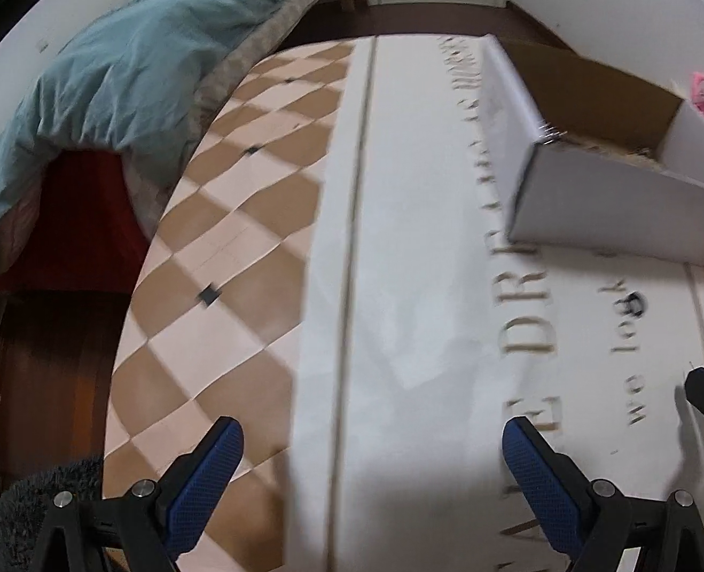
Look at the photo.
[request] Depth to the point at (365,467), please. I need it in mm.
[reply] 124 millimetres
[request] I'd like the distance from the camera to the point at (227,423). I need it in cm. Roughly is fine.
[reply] 10 centimetres
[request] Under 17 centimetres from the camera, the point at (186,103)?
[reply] No
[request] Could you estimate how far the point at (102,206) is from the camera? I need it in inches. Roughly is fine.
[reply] 13 inches
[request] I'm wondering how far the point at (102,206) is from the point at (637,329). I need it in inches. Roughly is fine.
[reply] 21 inches
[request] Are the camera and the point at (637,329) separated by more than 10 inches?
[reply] No
